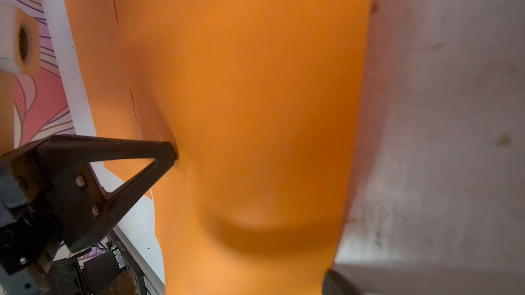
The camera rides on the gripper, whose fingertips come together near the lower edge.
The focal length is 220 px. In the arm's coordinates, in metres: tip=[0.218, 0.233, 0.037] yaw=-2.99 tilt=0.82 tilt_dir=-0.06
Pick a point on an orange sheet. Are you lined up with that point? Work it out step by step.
Orange sheet: pixel (233, 50)
Going straight down, the gripper lands at: (275, 250)
Offset right in the picture ≈ -0.022 m
Offset up in the picture ≈ 0.091 m
Picture right, in the arm's axes = (cos(yaw), sin(yaw)) = (cos(-2.99), sin(-2.99)) = (-0.989, -0.151)
Picture up, in the arm's axes = (-sin(yaw), cos(yaw)) = (0.151, -0.989)
Move = offset right * picture right + offset up * picture up = -0.022 * (-0.989, -0.151) + 0.091 * (0.151, -0.989) = (0.035, -0.087) m
New position = tip + move = (0.218, 0.233) + (0.035, -0.087) = (0.253, 0.146) m
Distance to move = sqrt(0.035^2 + (-0.087)^2) = 0.094 m
Lined up (within 0.02 m)? 0.094 >= 0.02, so no
